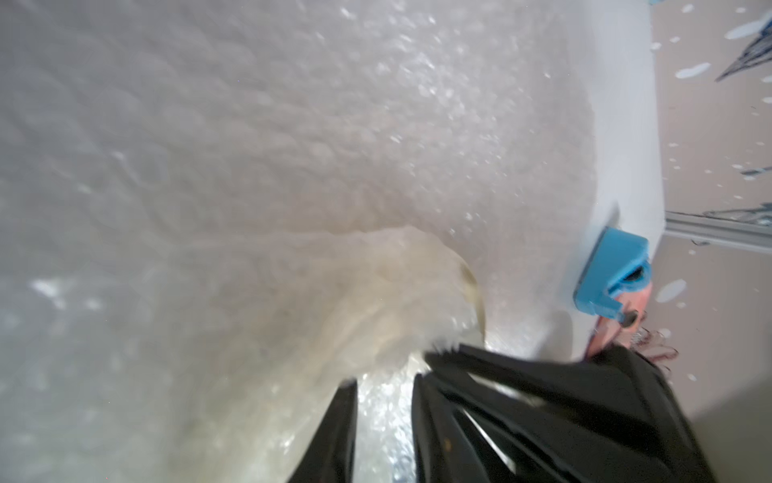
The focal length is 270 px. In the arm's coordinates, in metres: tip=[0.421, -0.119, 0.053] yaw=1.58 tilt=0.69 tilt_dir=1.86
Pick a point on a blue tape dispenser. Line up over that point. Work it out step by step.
Blue tape dispenser: pixel (610, 272)
Where the gripper would land: (335, 338)
Error right in the image ~ 0.338 m
Error up in the image ~ -0.052 m (measured in the arm's xy plane; from this camera angle, the point appears above the landing spot)
Image right, in the arm's axes = (cos(yaw), sin(yaw)) = (cos(1.58), sin(1.58)) = (-0.009, 1.000)
Image up, in the arm's axes = (-sin(yaw), cos(yaw)) = (-1.000, -0.009)
Move = error right * image right + error up * image up = 0.338 * (-0.009, 1.000) + (-0.052) * (-1.000, -0.009) = (0.049, 0.338) m
Goal = tip + move = (0.421, -0.119) + (0.049, 0.338) = (0.470, 0.219) m
Length of the move = sqrt(0.049**2 + 0.338**2) = 0.342 m
Lined up to begin with (within 0.02 m)? 0.342 >= 0.02, so no
